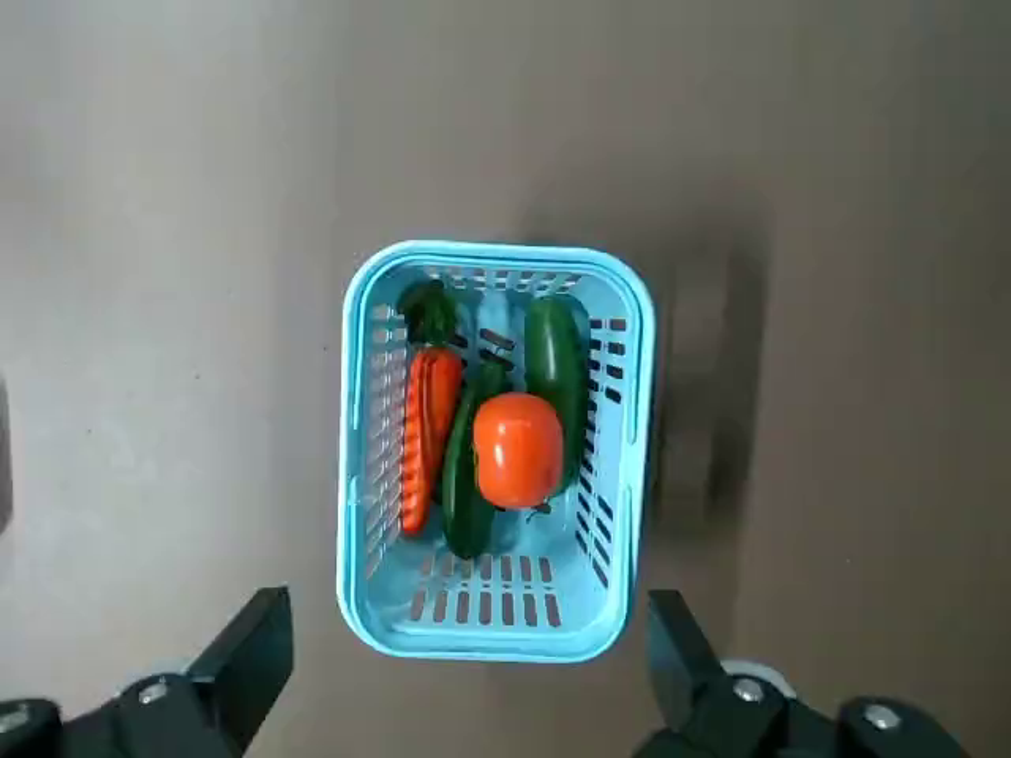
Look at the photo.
measured distance the carrot @ (428, 424) to the dark green cucumber @ (555, 360) (cm): 11.7
the tomato @ (517, 447) span across (cm): 6.6
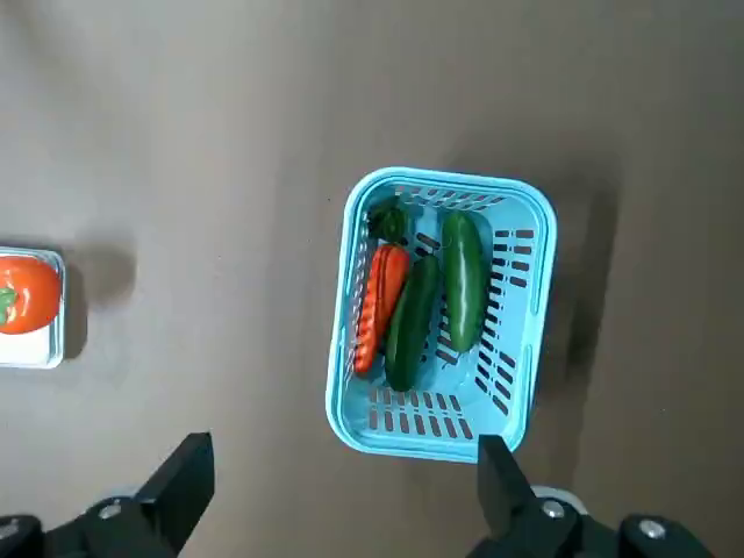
measured distance the tomato @ (24, 295) to the basket @ (449, 181) (cm): 45.8
the basket @ (449, 181) span across (cm): 19.9
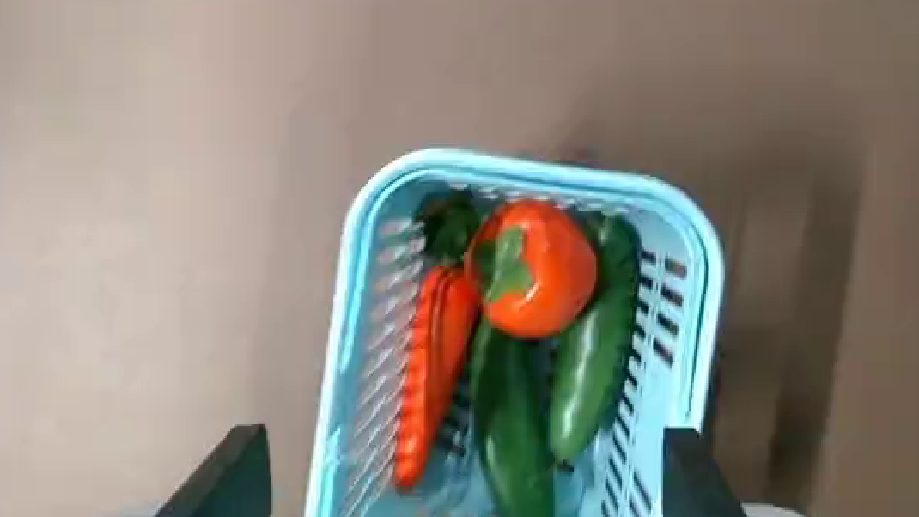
measured distance the long orange carrot-like vegetable @ (428, 370) to the green stalk @ (505, 265) (cm): 10.3
the long orange carrot-like vegetable @ (428, 370) span across (cm): 3.7
